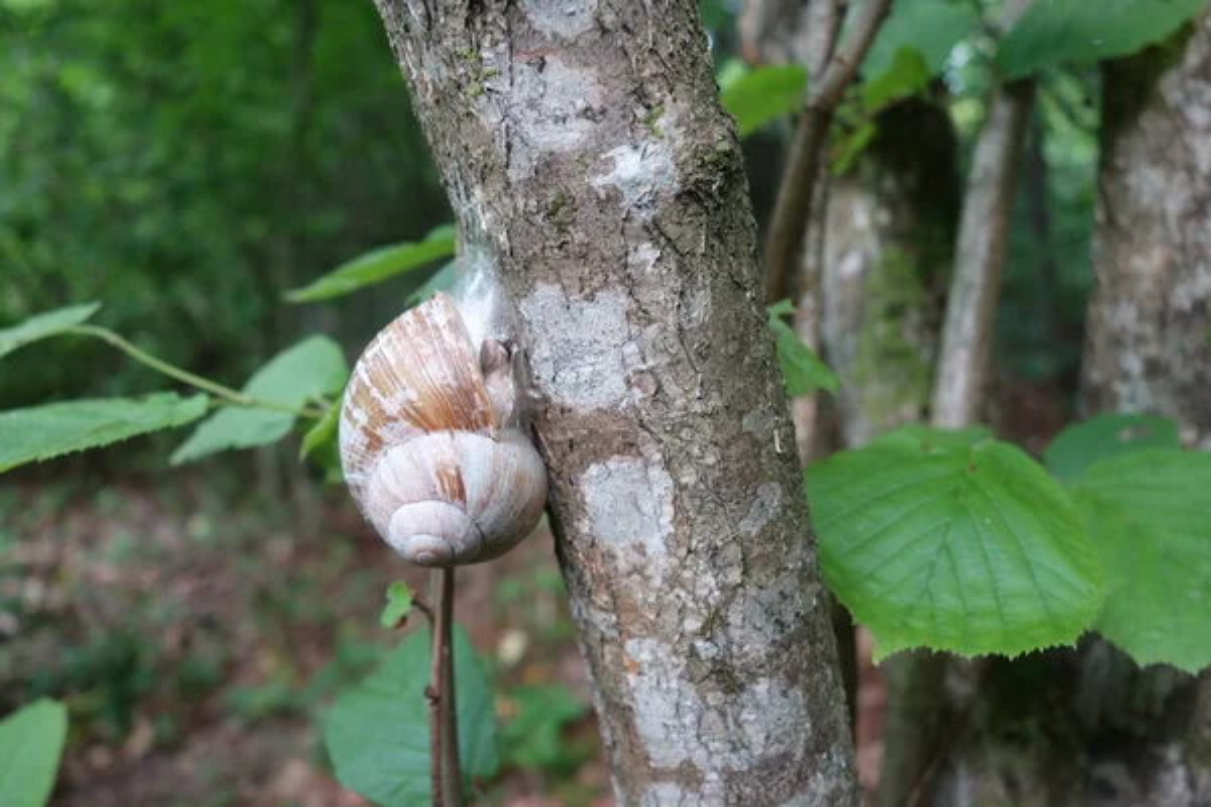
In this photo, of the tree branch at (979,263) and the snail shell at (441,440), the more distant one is the tree branch.
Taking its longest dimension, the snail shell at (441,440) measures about 1.7 in.
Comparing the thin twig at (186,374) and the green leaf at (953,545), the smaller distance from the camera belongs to the green leaf.
